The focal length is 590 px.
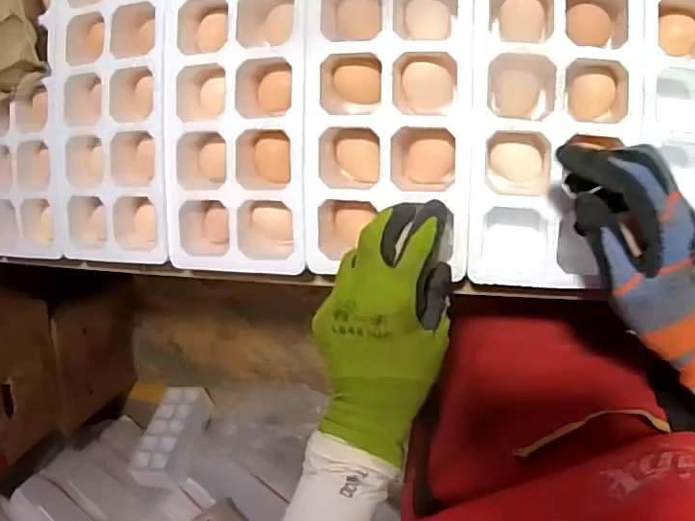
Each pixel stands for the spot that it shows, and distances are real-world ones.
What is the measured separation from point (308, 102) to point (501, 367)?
306 mm

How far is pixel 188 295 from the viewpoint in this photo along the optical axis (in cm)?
152.9

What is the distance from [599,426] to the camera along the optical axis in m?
0.374

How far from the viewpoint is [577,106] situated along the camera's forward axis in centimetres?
42.9

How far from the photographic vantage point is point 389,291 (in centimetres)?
37.1

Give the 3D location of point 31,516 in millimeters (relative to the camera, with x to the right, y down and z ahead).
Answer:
(-796, 623, 1202)

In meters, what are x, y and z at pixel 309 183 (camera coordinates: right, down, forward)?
(-0.030, -0.059, 0.449)

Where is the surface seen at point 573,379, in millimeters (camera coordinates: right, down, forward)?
(194, 104, 476)

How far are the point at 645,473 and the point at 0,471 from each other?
1.311m

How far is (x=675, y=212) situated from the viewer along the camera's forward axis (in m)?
0.291

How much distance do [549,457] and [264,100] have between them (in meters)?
0.358

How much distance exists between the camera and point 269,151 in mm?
486

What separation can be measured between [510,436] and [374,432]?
0.386 feet

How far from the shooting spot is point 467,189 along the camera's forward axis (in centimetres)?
42.0

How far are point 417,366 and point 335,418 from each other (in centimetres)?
6.7

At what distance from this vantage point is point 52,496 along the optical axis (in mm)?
1308

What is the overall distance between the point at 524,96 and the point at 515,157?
52 millimetres

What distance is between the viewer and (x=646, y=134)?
379mm
